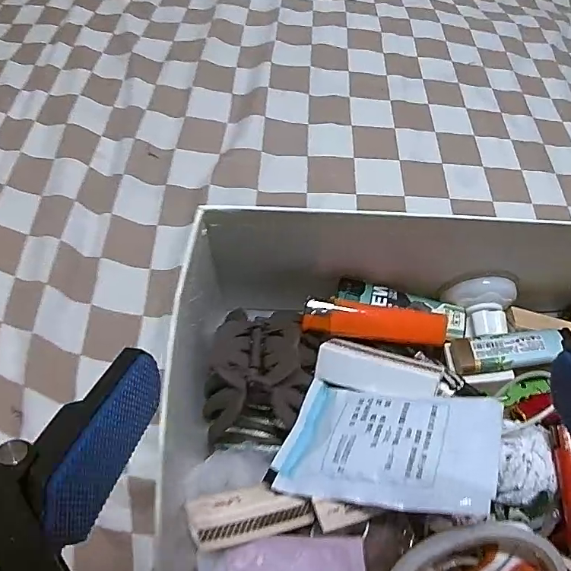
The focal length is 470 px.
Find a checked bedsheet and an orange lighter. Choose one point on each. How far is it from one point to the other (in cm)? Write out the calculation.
Checked bedsheet: pixel (281, 76), depth ≈ 44.3 cm
Orange lighter: pixel (375, 324), depth ≈ 25.4 cm
Gap in the image plane ≈ 21.4 cm
Depth gap = 44.3 − 25.4 = 18.9 cm
Straight-line distance = √(gap in the image plane² + depth gap²) = √(21.4² + 18.9²) = 28.6 cm
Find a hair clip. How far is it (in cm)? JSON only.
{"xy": [258, 366], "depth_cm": 22.1}
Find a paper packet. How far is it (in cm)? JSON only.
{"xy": [394, 446], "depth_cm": 18.9}
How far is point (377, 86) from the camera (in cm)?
45.7
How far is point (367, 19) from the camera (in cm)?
52.9
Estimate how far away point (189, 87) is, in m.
0.423
